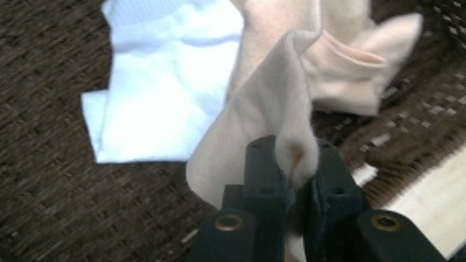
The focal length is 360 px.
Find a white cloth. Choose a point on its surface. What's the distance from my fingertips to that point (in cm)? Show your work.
Where the fingertips would meet: at (284, 167), depth ≈ 11.4 cm
White cloth: at (175, 22), depth ≈ 23.6 cm
Ahead = object depth − fingertip depth = 23.6 − 11.4 = 12.2 cm
Right of the fingertips ≈ -6.1 cm
Down from the fingertips ≈ -8.8 cm
Distance = √(ahead² + right² + down²) = √(12.2² + (-6.1)² + (-8.8)²) = 16.2 cm
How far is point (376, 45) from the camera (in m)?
0.234
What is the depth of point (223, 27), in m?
0.241
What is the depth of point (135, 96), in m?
0.240
